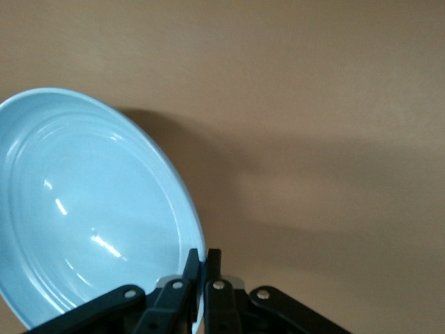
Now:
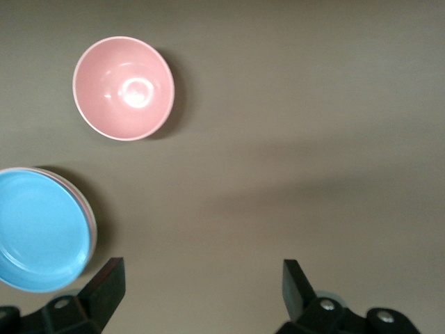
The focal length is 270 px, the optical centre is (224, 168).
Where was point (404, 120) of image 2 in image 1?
[346, 210]
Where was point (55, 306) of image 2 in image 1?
on the gripper
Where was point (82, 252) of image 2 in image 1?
out of view
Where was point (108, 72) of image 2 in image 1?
out of view
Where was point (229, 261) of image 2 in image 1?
out of view
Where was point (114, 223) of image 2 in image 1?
out of view
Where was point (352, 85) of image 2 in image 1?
[266, 118]
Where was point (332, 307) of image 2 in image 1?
on the gripper
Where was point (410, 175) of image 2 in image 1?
[329, 306]
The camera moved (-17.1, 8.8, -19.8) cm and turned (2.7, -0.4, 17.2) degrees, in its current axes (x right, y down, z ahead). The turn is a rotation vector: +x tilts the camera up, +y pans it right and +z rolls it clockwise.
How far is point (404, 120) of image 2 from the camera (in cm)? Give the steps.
Match in image 1: (346, 210)
Lens distortion: small
Without the rotation = (346, 210) rotated by (-2.7, 0.4, -17.2) degrees = (358, 184)
Parallax in y = 184 − 120 = 64 px
Pixels from centre = 184 − 168 = 16 px
Depth = (focal length × move down − pixels from centre × move ahead) ÷ parallax = (270 × 8.8 − 16 × (-19.8)) ÷ 64 = (2376 − (-316.8)) ÷ 64 = 2692.8 ÷ 64 = 42.1 cm
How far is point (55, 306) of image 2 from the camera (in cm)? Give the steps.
Match in image 1: it moves with the camera, so can't triangulate
Depth by eye ≈ 10.2 cm
